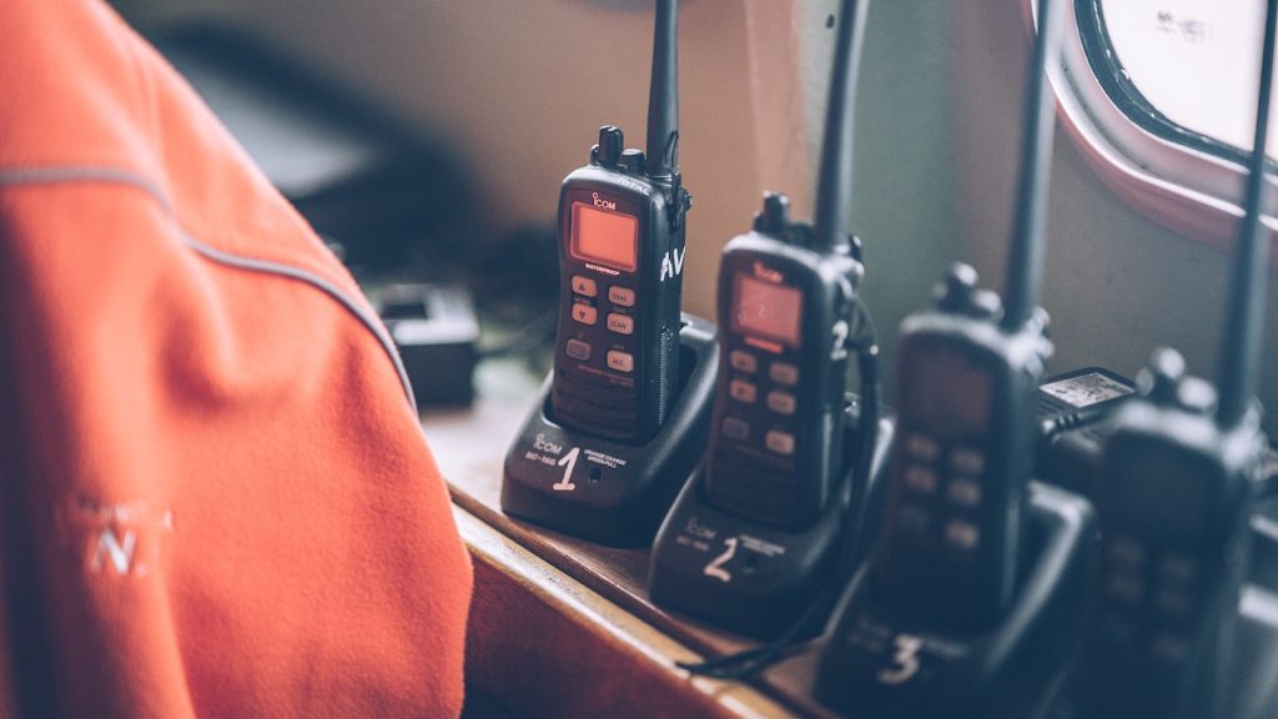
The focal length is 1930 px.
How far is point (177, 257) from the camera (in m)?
0.778
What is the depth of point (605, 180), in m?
0.910
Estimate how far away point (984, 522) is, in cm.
77.8
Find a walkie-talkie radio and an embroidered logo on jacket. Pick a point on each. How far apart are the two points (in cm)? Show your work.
Walkie-talkie radio: at (783, 368), depth ≈ 84.4 cm
Embroidered logo on jacket: at (115, 533), depth ≈ 77.8 cm
Offset across the image ≈ 28.1 cm
Depth offset = 84.4 - 77.8 = 6.6 cm
Straight-line distance = √(offset across the image² + depth offset²) = √(28.1² + 6.6²) = 28.9 cm
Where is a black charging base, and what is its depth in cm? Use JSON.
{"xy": [760, 554], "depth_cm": 86.0}
